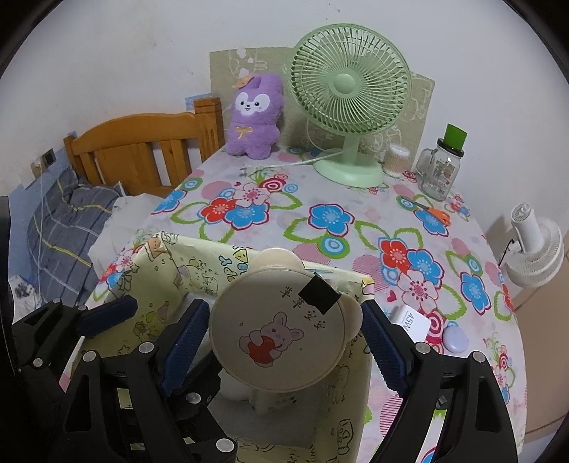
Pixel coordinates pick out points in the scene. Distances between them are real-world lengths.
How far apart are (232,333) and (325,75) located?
14.43 inches

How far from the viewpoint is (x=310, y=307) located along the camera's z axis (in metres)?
0.107

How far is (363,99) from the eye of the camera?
27.4 centimetres

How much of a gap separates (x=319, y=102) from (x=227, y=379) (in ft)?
1.340

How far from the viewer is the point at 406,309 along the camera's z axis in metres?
0.212

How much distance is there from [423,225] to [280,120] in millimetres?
441

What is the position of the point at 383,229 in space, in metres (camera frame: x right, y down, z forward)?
(0.170, -0.025, 0.344)

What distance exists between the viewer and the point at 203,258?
181 mm

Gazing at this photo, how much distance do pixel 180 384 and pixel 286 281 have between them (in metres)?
0.070

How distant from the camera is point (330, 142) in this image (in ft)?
1.780

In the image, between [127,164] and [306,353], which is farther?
[127,164]

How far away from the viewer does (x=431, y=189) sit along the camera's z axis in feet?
1.379

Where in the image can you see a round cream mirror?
(277, 328)

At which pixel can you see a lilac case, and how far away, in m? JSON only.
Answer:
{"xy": [455, 338], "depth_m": 0.196}

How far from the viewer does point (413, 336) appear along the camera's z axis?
190 millimetres

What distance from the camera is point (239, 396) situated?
0.162 m

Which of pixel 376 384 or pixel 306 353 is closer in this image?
pixel 306 353

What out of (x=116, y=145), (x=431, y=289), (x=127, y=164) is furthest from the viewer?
(x=127, y=164)

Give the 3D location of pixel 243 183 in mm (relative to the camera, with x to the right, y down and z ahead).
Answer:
(-79, -120, 423)
